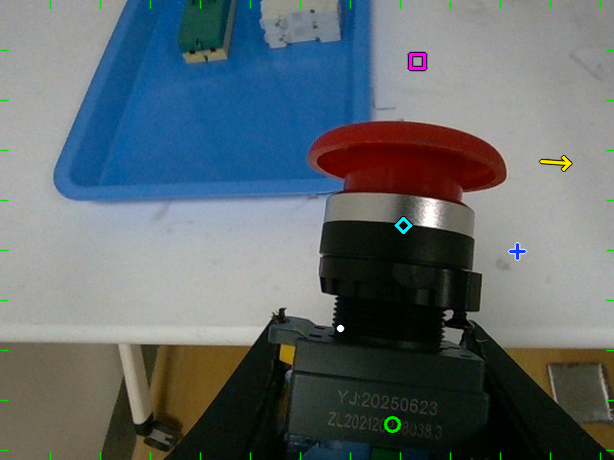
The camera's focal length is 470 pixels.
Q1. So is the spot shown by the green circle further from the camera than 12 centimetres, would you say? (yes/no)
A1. No

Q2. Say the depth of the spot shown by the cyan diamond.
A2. Around 7.6 centimetres

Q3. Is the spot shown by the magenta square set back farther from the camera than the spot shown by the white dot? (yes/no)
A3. Yes

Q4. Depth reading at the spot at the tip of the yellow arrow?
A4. Around 36.0 centimetres

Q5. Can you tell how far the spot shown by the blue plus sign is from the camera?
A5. Around 32.8 centimetres

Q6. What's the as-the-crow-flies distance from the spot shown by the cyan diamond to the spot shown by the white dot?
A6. Around 2.1 centimetres

